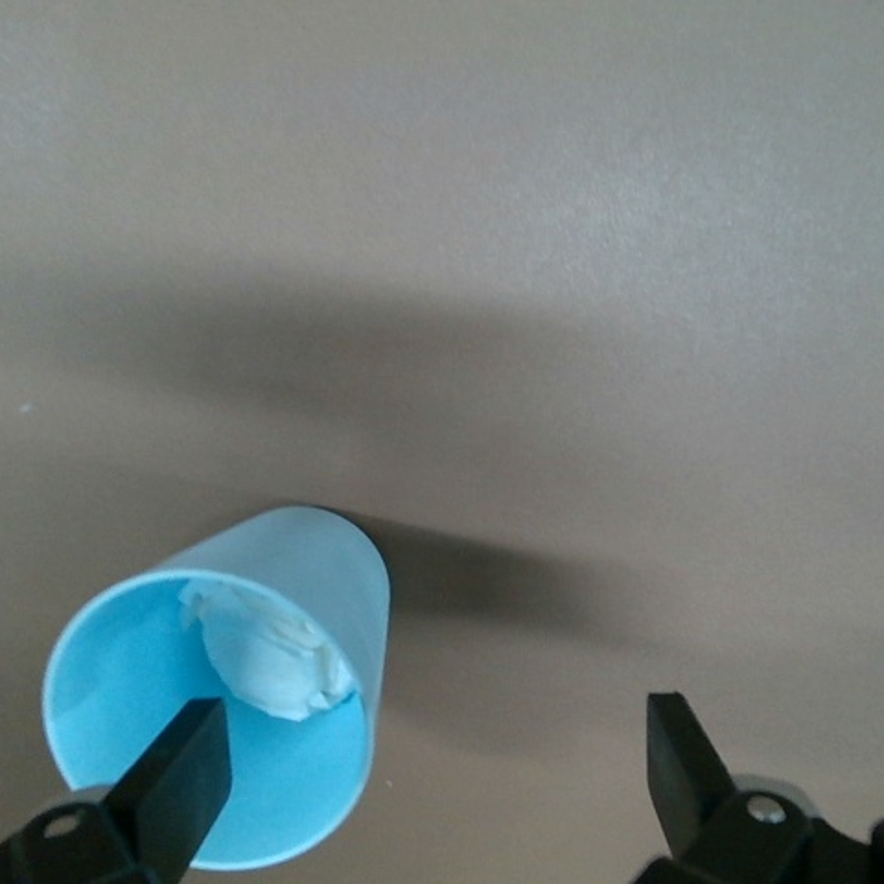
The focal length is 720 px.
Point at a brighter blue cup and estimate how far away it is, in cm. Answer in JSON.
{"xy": [127, 662], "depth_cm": 19.3}
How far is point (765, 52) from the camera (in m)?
0.195
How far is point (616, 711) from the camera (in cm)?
24.4
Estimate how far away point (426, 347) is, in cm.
21.9
